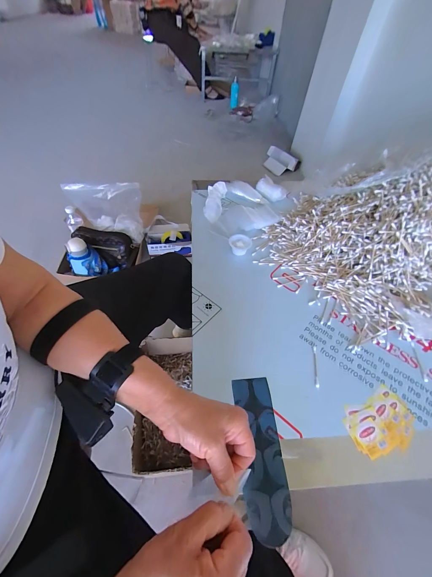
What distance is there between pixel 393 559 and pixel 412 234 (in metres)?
0.799

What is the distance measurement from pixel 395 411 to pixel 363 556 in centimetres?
54.8

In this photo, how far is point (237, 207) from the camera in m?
0.670

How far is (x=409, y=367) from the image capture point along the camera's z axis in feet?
1.427

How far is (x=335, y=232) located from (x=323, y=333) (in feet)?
0.783

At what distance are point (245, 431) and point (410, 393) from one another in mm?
322

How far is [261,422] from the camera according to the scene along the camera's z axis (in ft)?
1.217

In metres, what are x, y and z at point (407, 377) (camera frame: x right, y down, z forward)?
(0.329, 0.153, 0.423)

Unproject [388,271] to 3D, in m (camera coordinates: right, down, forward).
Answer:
(0.344, -0.034, 0.491)

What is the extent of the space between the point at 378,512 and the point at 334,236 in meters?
0.757

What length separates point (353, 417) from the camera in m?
0.380

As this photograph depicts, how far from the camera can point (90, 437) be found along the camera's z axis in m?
0.246

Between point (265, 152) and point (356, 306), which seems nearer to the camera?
point (356, 306)

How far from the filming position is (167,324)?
93.3 cm

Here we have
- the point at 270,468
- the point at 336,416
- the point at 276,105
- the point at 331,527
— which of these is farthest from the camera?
the point at 276,105

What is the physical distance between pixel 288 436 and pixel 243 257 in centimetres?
36.8

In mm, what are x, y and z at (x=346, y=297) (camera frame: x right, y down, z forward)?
(268, 18, 505)

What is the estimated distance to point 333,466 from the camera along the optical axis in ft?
1.117

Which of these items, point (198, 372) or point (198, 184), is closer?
point (198, 372)

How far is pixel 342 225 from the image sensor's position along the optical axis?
0.545 metres

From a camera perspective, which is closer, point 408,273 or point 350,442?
point 350,442

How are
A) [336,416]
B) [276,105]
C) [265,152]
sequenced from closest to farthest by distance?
[336,416] < [265,152] < [276,105]

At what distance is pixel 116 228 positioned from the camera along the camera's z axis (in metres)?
1.075
